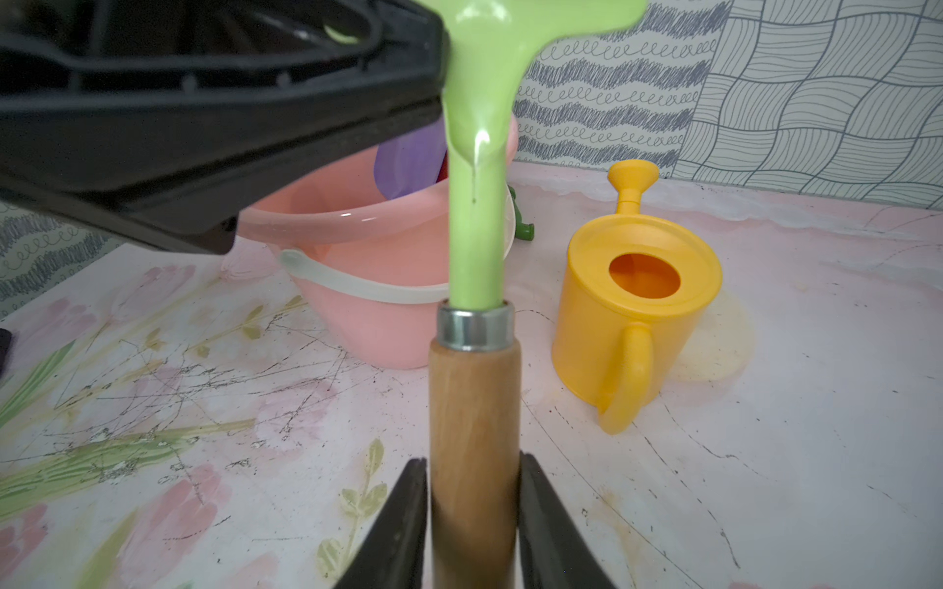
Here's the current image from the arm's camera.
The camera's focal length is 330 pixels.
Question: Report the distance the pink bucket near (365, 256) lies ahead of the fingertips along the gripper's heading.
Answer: 11.4 centimetres along the approach axis.

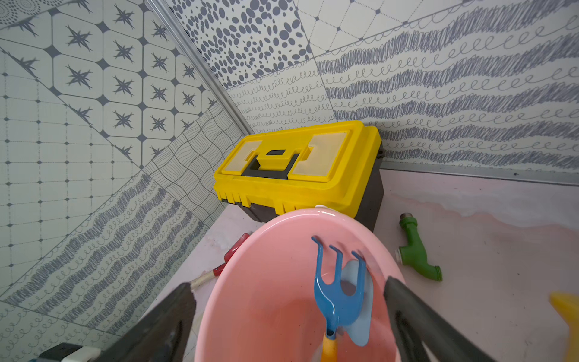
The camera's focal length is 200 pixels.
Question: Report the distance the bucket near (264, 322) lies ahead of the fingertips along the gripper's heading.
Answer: 11.2 centimetres along the approach axis.

